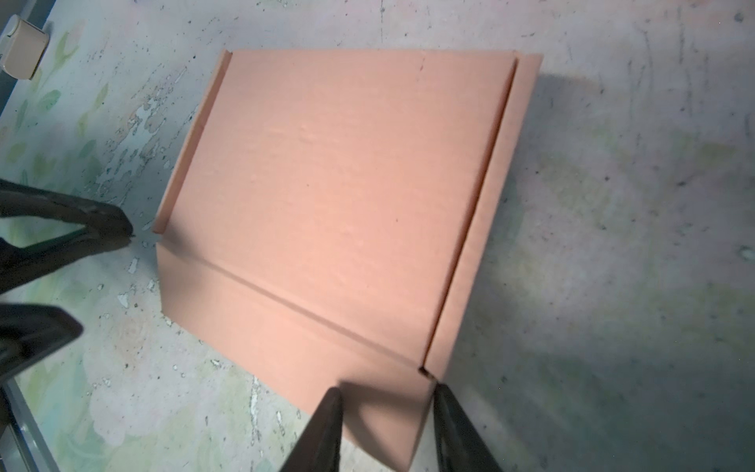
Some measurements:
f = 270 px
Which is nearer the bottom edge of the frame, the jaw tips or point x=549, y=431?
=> point x=549, y=431
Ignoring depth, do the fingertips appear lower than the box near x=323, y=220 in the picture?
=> yes
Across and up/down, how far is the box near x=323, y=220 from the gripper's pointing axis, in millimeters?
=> left: 22 mm, up: 49 mm
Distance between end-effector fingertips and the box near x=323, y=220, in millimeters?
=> 65 mm
